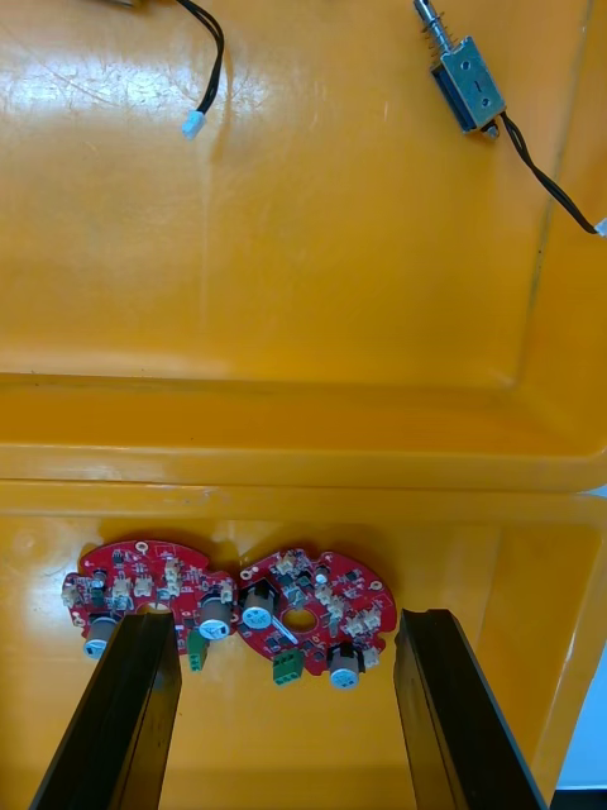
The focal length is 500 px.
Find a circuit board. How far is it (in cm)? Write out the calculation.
Position in the image: (114, 580)
Opposite edges: (65, 579), (237, 608)
Apparent size = √((237 − 65)² + (608 − 579)²) = 174 px
Actual size ≈ 9.1 cm
Distance from the camera = focal length × actual size ÷ apparent size = 500 × 9.1 ÷ 174 = 26.1 cm
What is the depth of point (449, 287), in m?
0.23
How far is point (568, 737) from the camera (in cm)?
23.3
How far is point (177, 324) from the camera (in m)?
0.23
